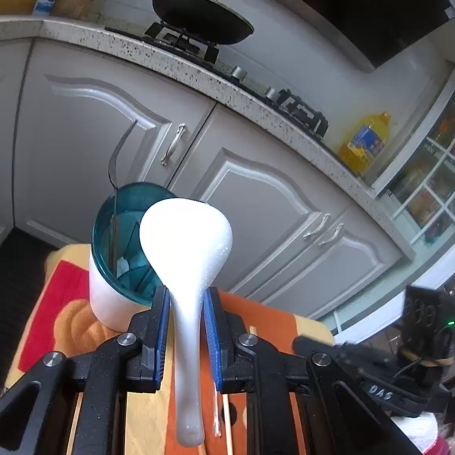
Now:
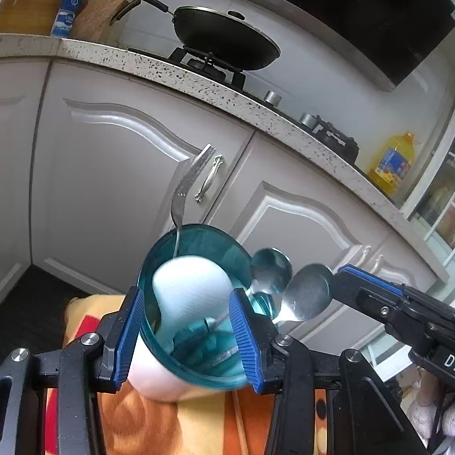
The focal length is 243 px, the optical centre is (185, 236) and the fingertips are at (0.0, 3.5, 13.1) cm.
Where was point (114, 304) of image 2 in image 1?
[82, 251]
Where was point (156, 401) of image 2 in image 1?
[116, 331]
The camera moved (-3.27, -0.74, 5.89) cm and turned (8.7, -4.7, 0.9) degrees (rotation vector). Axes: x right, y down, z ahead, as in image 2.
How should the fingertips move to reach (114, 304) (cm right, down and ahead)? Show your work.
In image 1: (82, 251)
Lens distortion: too large to triangulate
Depth ~ 27.3 cm
Right of the camera ~ -8.5 cm
Down from the camera ~ 8.0 cm
Offset = (right, down, depth) - fingertips = (-8.5, 8.0, 27.3) - (0.0, 3.5, 13.1) = (-8.5, 4.5, 14.2) cm
Would closing now pinch that exact spot? no
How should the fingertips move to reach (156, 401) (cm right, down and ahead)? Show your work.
In image 1: (116, 331)
Lens distortion: too large to triangulate
Depth ~ 20.2 cm
Right of the camera ~ -2.9 cm
Down from the camera ~ 16.6 cm
Offset = (right, down, depth) - fingertips = (-2.9, 16.6, 20.2) - (0.0, 3.5, 13.1) = (-2.9, 13.1, 7.1) cm
Would closing now pinch that exact spot? no
